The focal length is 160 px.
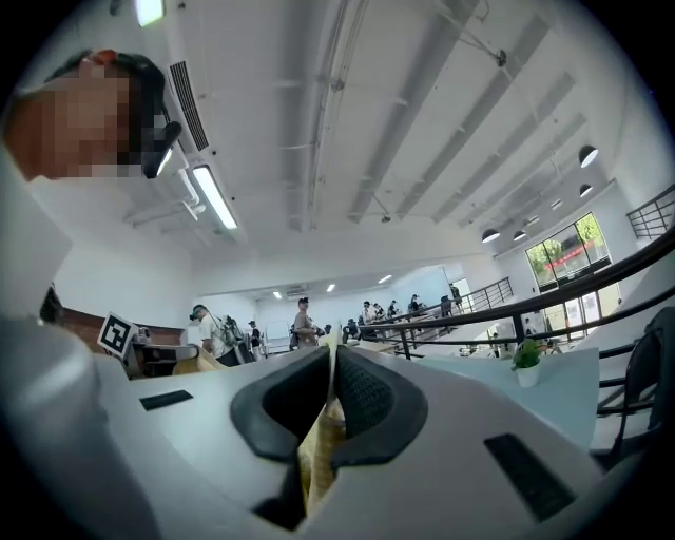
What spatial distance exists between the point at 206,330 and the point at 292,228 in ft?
8.901

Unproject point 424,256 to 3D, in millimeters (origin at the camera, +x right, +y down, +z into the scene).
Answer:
(2462, -284, 4057)

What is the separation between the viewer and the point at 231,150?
161.1 cm

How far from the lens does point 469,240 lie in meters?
4.679

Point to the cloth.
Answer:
(315, 448)

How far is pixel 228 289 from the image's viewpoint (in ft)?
9.661

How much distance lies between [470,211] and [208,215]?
706.3 cm

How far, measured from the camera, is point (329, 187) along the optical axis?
2.876 m

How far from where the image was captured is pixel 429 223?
178.83 inches

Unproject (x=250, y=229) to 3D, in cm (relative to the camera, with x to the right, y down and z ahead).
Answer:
(-186.2, -82.8, 320.6)

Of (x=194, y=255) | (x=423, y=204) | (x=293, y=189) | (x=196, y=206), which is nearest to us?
(x=196, y=206)

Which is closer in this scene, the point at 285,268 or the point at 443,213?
the point at 285,268

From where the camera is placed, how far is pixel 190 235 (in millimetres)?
2607

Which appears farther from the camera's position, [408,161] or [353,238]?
[353,238]

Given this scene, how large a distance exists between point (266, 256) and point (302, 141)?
7.757 ft

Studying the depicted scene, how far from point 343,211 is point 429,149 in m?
2.286

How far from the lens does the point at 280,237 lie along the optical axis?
3529 millimetres

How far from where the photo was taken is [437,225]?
15.022 ft
